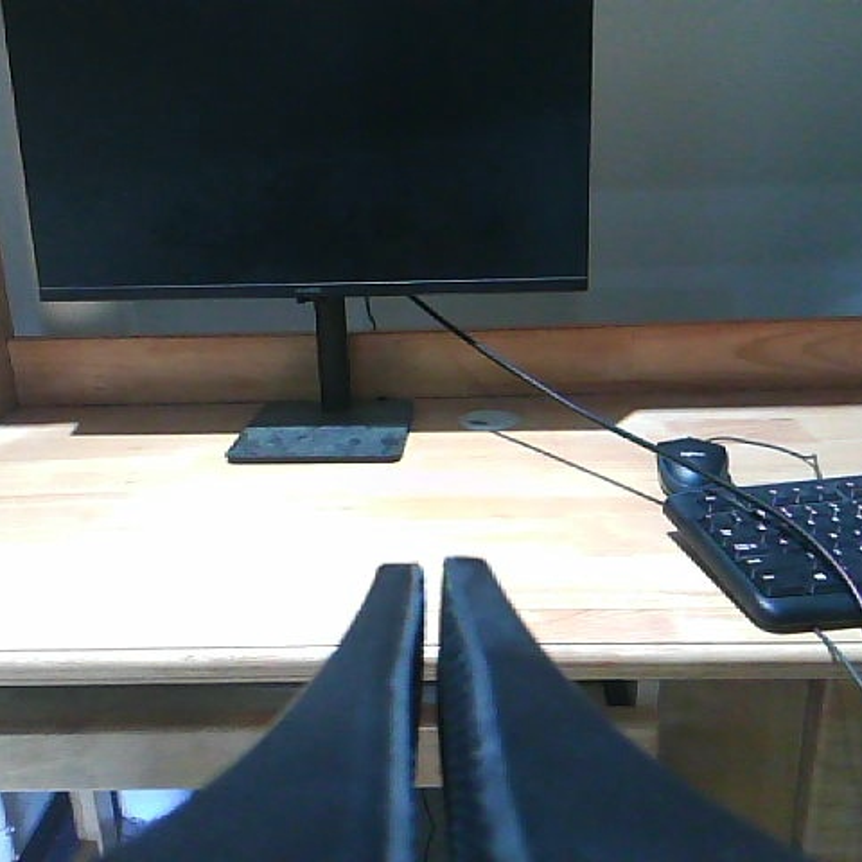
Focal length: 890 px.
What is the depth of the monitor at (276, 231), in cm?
85.0
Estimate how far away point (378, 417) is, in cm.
95.5
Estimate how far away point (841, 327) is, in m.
1.037
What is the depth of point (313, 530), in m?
0.722
